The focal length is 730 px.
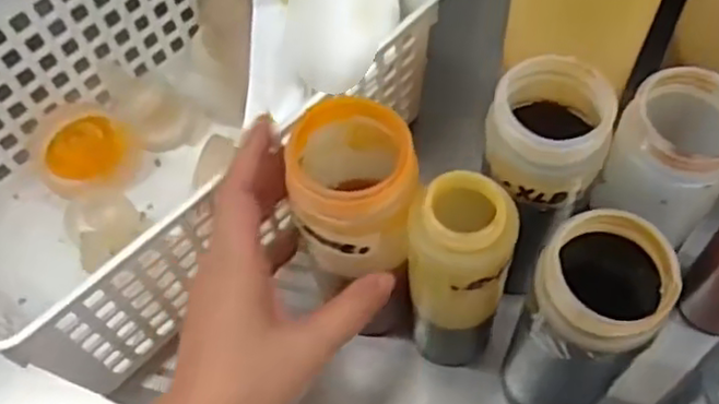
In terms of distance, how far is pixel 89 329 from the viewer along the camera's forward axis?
0.36 meters

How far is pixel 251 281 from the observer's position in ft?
1.04

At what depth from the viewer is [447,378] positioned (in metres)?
0.55

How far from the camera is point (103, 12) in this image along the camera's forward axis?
0.47m

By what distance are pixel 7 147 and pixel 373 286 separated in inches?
10.30

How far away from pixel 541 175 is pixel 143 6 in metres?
0.28

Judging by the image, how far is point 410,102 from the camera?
0.47 m

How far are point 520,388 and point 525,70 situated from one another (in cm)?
17.6

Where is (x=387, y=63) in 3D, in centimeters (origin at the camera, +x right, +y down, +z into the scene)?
(1.7, -7.4, 41.1)

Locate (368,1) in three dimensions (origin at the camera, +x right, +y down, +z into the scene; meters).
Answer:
(0.008, -0.114, 0.440)

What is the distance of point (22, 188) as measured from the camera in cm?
49.1

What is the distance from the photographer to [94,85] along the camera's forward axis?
49.5cm

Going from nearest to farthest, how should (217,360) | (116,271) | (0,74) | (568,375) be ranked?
(217,360), (116,271), (568,375), (0,74)

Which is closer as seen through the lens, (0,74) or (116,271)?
(116,271)

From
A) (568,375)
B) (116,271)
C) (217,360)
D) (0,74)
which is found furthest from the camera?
(0,74)

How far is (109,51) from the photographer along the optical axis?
48.5 cm

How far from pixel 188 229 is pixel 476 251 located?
0.480 ft

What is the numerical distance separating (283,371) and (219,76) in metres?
0.26

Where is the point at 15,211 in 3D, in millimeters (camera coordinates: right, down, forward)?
(-209, 8, 491)

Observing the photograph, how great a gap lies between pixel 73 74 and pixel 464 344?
28.4 centimetres

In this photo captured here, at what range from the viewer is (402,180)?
31.4 centimetres

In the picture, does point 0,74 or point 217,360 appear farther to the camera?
point 0,74

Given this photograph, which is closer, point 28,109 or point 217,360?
point 217,360
